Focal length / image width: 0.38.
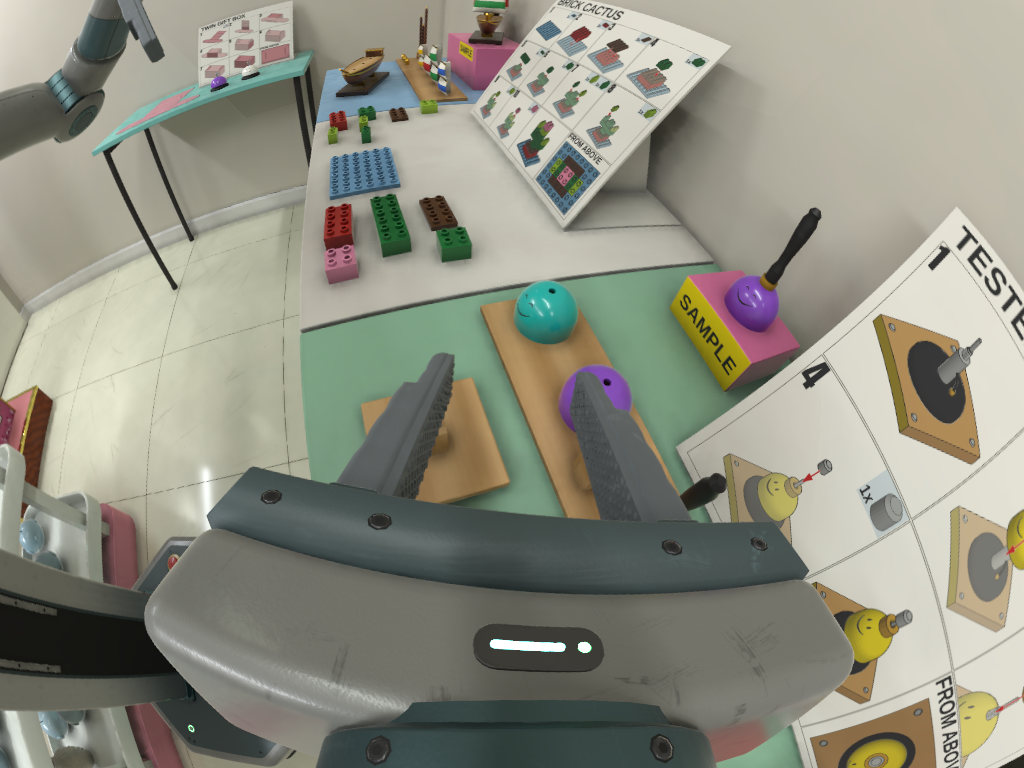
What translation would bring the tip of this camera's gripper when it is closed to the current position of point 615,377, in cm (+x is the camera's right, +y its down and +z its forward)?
(7.4, -0.4, 7.1)

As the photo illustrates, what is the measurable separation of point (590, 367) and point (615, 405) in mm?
35

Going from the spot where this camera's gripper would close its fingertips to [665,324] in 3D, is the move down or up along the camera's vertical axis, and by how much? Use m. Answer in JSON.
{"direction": "up", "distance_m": 0.061}

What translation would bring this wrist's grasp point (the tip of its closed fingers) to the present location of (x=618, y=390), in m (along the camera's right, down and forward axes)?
(0.075, 0.005, 0.065)

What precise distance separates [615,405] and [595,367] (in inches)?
1.30

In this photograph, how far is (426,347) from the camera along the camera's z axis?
0.328m

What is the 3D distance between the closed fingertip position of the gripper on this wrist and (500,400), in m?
0.103

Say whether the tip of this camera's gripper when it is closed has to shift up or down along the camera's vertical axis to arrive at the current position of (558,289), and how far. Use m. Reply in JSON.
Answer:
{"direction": "up", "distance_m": 0.079}

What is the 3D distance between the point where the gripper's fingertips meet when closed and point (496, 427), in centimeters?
9.5

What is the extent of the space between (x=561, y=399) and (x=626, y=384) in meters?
0.050

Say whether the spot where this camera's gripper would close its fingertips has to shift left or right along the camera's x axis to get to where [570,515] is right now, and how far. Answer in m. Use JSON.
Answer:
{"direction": "right", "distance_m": 0.039}

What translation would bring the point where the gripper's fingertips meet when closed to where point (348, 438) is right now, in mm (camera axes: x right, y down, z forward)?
(-124, 41, 68)

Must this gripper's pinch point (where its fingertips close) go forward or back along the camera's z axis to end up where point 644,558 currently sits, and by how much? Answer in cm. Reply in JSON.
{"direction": "back", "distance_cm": 14.0}

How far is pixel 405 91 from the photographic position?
0.710m

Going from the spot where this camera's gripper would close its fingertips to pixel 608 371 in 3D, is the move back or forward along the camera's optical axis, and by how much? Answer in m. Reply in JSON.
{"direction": "forward", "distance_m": 0.073}

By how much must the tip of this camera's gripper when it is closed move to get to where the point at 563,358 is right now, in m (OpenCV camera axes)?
(0.042, -0.021, 0.121)

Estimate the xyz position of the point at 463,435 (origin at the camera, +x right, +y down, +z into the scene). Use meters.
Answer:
(-0.035, 0.037, 0.279)

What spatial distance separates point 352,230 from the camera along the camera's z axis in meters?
0.386

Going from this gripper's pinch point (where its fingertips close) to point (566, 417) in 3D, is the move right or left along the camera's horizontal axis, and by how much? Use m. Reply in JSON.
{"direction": "right", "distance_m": 0.040}

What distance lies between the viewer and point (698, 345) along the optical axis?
0.362 meters
